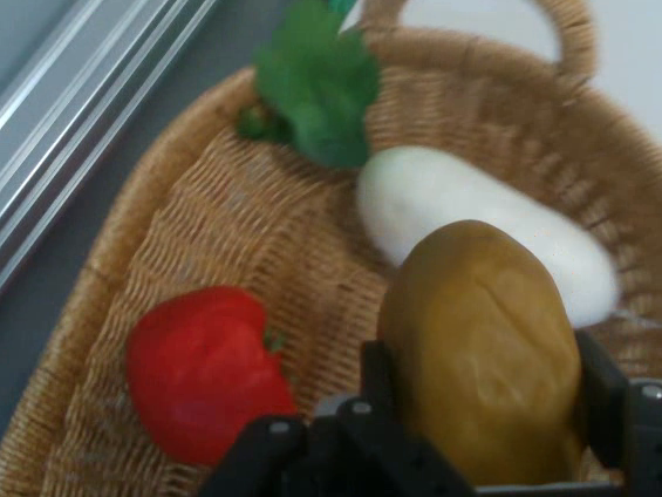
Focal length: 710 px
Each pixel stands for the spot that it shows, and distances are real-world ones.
distance point (248, 303) to point (451, 179): 109 millimetres
camera depth of point (275, 238): 359 millimetres
depth at point (46, 395): 299 millimetres
point (451, 179) range from camera: 325 millimetres
distance camera to point (38, 342): 373 millimetres
3D dist point (282, 292) to point (38, 342): 131 millimetres
point (275, 238) → point (40, 90) length: 136 millimetres
point (40, 90) observed depth: 355 millimetres
